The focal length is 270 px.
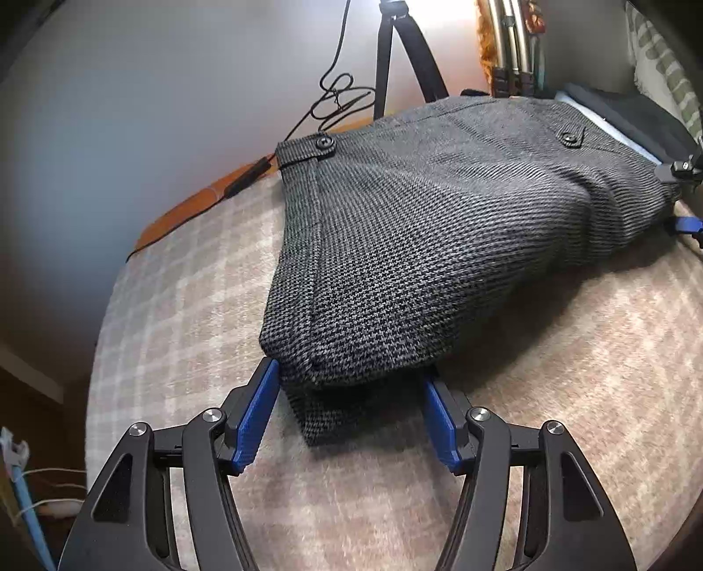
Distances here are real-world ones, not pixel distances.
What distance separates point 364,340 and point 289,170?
191 millimetres

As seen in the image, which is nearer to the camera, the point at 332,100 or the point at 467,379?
the point at 467,379

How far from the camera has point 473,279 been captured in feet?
0.30

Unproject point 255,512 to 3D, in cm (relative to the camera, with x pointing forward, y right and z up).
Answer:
(10.0, -4.8, -11.5)

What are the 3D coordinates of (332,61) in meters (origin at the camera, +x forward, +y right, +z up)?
(0.244, -0.019, 0.285)

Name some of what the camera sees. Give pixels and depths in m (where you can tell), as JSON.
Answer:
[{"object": "plaid blanket", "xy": [548, 395], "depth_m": 0.100}, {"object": "loose cable", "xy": [339, 97]}, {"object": "pants", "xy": [422, 238], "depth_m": 0.109}, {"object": "black tripod", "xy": [385, 57]}]

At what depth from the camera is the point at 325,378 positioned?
9.7 cm

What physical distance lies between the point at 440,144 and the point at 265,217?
0.559 ft

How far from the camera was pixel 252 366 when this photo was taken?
0.15m

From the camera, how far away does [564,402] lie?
9.4 centimetres

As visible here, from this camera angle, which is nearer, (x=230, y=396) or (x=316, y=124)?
(x=230, y=396)

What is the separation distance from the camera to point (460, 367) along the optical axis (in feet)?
0.40

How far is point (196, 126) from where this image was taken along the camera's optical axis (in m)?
0.27

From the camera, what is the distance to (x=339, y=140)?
236mm

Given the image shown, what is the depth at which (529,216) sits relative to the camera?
95 mm

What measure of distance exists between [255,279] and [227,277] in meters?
0.03

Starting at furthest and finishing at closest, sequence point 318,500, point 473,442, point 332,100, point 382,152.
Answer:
point 332,100
point 382,152
point 318,500
point 473,442

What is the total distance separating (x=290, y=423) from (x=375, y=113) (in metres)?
0.33
